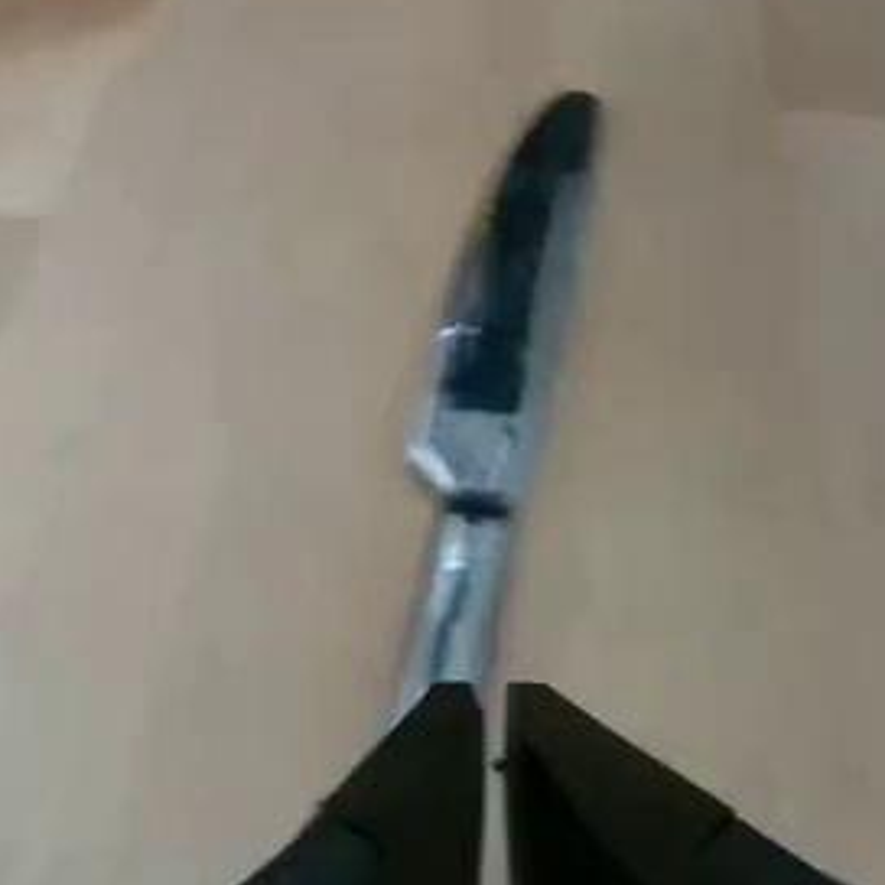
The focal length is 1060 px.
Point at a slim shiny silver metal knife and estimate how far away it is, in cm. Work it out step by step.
Pixel: (476, 431)
Endpoints: (429, 394), (544, 420)
Size in the image = sqrt((544 - 429)^2 + (420 - 394)^2) = 118 px
True size: about 2.0 cm
Distance from the camera = focal length * true size / size in the image = 1060 * 2.0 / 118 = 18.0 cm
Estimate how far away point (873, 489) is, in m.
0.171
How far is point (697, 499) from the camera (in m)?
0.169
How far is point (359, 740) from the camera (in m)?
0.146
